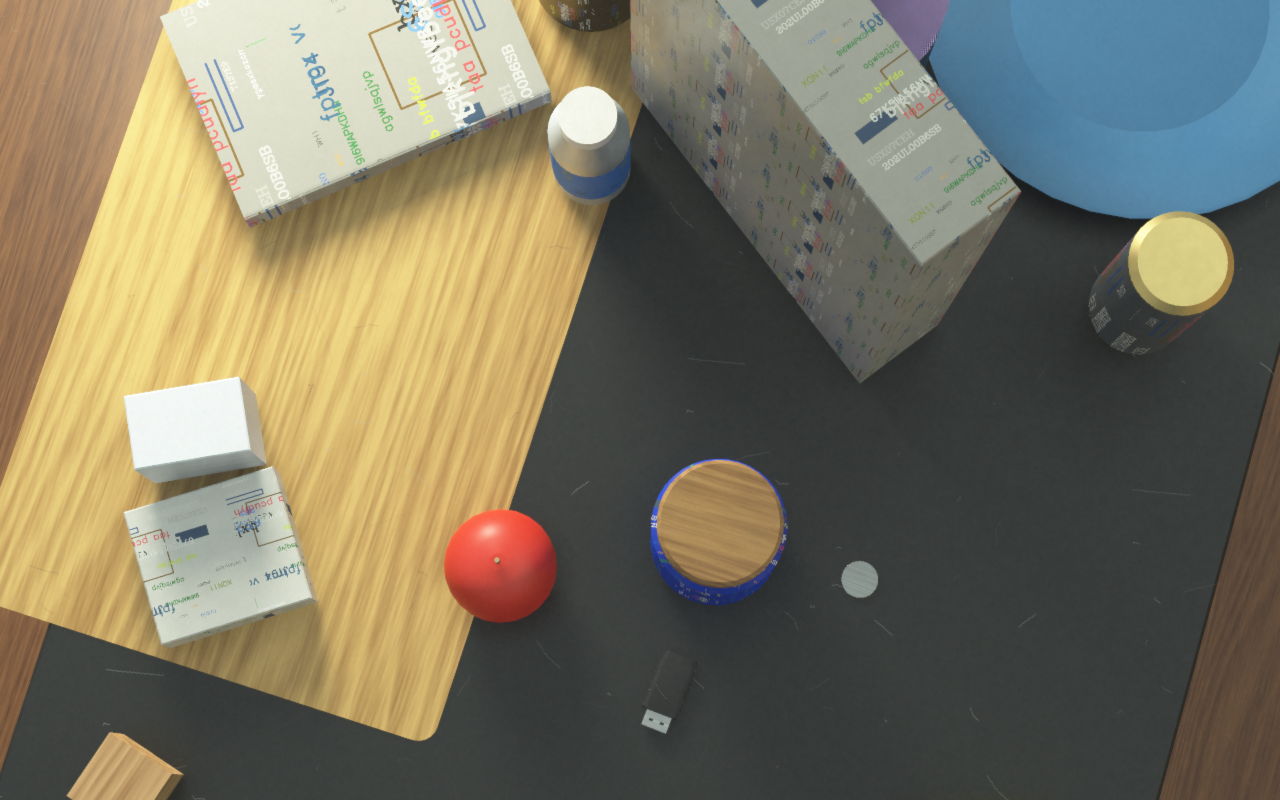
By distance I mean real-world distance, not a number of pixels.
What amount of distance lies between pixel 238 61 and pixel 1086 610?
54.7cm

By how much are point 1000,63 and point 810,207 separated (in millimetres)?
270

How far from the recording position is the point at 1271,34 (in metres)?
1.551

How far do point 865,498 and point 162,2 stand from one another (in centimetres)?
96.9

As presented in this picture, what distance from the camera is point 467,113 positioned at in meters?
1.528

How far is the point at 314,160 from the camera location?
1524mm

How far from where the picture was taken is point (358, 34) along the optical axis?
5.033 feet

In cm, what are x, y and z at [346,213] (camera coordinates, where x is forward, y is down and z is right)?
(154.2, -10.2, -16.1)

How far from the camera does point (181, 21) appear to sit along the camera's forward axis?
153.5cm

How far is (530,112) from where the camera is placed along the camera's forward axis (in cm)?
155.0

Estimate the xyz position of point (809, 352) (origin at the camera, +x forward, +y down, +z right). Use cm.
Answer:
(153.1, -2.6, 9.2)

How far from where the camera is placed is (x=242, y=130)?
1.527m

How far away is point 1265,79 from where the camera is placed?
1.546 m

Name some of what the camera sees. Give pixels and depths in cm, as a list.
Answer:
- book (346, 86): 153.0 cm
- bottle (589, 146): 143.2 cm

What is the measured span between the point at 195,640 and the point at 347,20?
34.6 centimetres
